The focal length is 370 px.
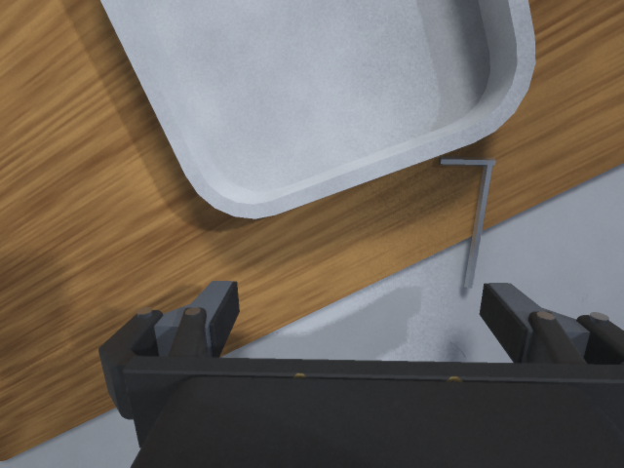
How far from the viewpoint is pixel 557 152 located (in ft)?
0.48

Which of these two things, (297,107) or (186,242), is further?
(186,242)

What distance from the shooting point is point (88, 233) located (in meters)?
0.17

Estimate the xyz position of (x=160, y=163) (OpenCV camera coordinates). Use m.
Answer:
(-0.063, -0.030, 0.157)

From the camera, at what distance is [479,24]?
13.2 centimetres

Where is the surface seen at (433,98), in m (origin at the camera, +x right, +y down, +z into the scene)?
(0.045, -0.051, 0.140)

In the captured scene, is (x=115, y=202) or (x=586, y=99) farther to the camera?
(x=115, y=202)

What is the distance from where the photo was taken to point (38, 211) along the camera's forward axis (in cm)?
16.7

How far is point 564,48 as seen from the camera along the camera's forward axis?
0.445ft

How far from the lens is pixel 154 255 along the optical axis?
171 millimetres

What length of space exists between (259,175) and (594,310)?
162 mm

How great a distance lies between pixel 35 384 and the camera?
0.20 metres

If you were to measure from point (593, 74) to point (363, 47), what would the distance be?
0.280ft

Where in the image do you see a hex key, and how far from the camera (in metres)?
(481, 205), 0.152 metres

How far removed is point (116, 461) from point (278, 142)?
0.678ft

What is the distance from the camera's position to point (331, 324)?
0.18 m

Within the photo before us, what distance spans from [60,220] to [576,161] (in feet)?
0.72
